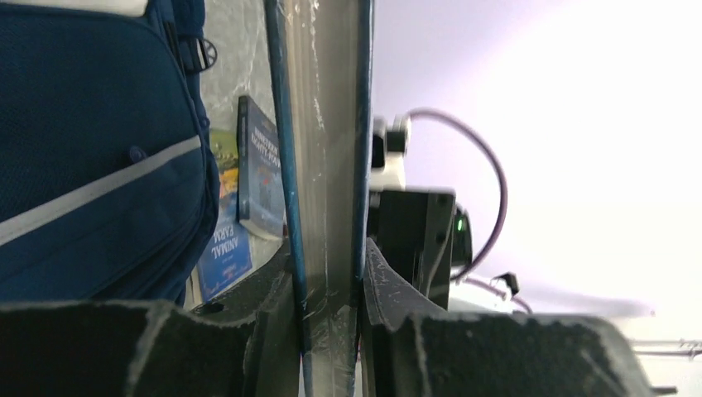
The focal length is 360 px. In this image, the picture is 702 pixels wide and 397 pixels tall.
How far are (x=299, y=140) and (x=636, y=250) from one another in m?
0.97

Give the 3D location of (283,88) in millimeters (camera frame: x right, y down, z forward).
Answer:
(-13, -21, 68)

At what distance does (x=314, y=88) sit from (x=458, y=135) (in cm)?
76.0

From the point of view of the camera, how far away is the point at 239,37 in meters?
0.59

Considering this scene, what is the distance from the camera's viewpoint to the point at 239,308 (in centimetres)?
7.5

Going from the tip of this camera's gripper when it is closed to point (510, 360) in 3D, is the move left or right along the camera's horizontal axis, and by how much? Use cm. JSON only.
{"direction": "right", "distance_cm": 2.0}

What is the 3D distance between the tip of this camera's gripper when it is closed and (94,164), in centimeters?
17.4

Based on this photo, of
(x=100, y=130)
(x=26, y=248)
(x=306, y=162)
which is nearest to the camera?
(x=306, y=162)

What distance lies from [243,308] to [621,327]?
1.03 metres

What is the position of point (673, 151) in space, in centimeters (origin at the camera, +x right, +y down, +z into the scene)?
(66.9, -10.1, 73.0)

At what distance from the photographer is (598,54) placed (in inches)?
27.90

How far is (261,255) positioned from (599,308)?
77.6 cm

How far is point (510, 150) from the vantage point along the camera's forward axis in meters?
0.77

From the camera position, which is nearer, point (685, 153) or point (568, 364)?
point (568, 364)

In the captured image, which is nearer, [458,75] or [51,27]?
[51,27]

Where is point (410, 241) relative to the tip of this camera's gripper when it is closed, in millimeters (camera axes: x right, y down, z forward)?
(56, 17, 147)

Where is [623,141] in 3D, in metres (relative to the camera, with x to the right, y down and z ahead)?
(0.572, -0.123, 0.738)

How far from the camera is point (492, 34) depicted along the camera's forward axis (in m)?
0.73

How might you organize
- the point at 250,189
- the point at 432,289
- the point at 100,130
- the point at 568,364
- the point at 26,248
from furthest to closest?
the point at 250,189 > the point at 432,289 > the point at 100,130 > the point at 26,248 > the point at 568,364

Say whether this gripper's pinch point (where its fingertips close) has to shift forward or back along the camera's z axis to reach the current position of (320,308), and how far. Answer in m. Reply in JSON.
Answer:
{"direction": "back", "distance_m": 0.050}

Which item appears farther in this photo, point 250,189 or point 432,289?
point 250,189

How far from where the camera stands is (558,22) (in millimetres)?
707

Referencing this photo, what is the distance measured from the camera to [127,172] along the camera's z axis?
24.3 cm

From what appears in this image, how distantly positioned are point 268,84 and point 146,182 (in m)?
0.50

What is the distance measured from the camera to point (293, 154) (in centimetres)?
7.5

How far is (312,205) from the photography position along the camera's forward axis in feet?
0.27

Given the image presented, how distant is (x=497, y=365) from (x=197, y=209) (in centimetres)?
32.2
